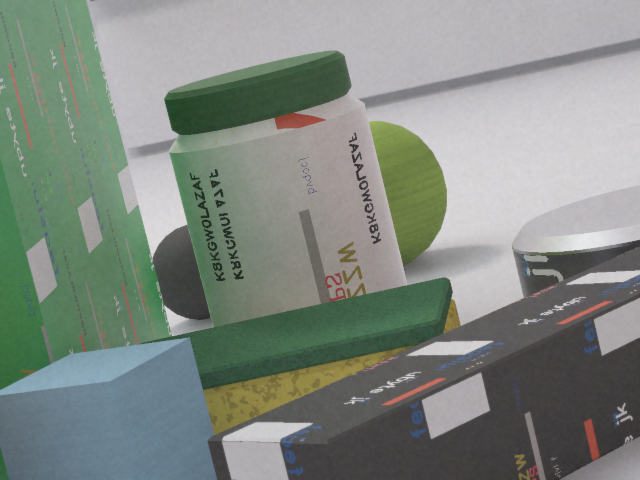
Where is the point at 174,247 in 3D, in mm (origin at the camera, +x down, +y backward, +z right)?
(3, -870, -59)

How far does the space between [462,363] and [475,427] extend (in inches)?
0.77

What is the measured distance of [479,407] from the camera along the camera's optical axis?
514 mm

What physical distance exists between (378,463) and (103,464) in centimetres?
11.6

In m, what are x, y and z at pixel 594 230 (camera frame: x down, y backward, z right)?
(-0.003, -0.664, 0.085)

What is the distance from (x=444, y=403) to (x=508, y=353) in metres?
0.027

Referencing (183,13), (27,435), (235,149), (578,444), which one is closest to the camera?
(578,444)

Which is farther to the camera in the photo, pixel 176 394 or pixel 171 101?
pixel 171 101

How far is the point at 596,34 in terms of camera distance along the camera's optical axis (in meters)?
1.572

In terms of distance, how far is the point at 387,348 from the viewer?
2.080ft

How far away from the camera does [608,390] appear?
545mm

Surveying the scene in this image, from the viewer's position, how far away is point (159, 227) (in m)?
1.226

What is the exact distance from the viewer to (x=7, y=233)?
621 millimetres

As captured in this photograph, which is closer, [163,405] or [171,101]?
[163,405]

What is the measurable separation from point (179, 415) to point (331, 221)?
0.142 meters

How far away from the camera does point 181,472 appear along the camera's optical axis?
597 mm

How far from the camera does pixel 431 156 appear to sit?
2.898 ft

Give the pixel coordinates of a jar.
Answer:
(281, 188)
